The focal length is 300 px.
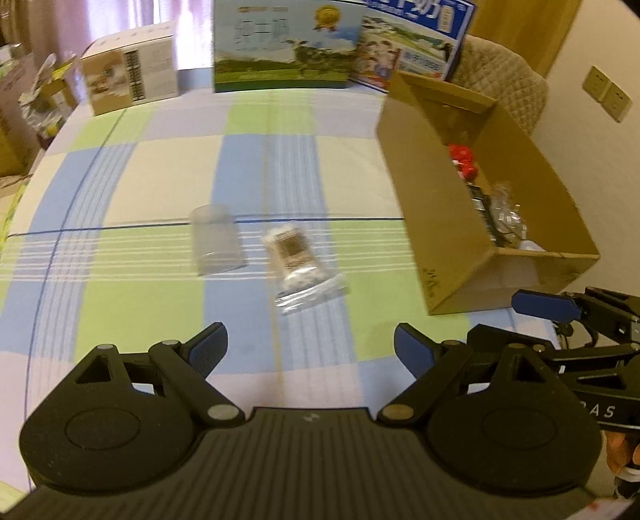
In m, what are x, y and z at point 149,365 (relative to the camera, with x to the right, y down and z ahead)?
(-0.054, 0.037, 0.084)

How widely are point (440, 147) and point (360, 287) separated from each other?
172mm

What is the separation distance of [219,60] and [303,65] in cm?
16.1

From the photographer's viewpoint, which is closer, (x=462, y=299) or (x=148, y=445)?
(x=148, y=445)

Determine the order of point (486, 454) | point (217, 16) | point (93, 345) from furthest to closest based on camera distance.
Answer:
point (217, 16)
point (93, 345)
point (486, 454)

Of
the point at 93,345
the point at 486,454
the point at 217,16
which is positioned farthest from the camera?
the point at 217,16

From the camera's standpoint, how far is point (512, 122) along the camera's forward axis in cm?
37.9

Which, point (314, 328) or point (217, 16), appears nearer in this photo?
point (314, 328)

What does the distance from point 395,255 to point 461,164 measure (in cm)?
22.2

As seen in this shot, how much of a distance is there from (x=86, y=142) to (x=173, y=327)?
1.281 ft

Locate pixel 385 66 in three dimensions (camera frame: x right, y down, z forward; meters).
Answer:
(0.158, -0.399, 0.528)

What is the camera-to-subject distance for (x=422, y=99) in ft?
1.369

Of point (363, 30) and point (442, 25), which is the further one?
point (363, 30)

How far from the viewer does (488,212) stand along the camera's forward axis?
301mm

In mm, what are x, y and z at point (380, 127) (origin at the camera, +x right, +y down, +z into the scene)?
(115, -212, 454)

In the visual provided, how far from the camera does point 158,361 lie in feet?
0.266

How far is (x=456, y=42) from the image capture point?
1.373ft

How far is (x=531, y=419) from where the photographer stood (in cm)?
4.6

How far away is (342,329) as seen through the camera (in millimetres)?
292

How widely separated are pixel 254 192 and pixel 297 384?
0.779 ft

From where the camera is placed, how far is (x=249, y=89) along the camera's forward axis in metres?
0.505

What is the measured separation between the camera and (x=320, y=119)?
0.481m

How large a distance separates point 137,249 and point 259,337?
17.5cm
